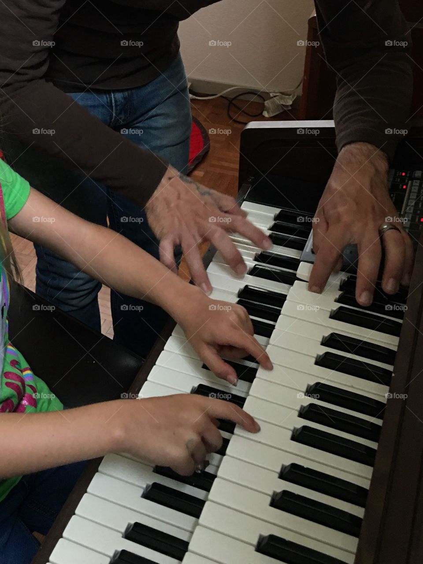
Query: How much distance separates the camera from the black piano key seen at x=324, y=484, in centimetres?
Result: 66.9 cm
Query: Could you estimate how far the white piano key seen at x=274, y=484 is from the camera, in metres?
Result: 0.670 m
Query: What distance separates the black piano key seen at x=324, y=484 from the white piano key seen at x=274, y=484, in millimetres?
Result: 43 mm
